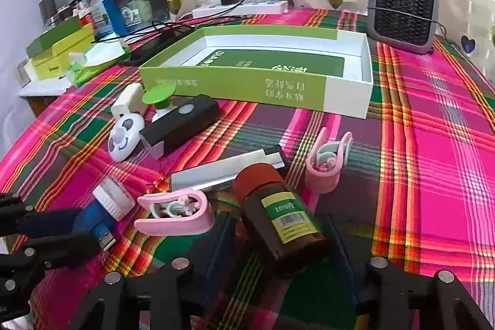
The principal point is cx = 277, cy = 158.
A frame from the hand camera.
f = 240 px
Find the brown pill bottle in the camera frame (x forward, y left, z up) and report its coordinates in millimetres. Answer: [96, 0, -25]
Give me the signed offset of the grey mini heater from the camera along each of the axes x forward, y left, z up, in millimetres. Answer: [263, -193, 237]
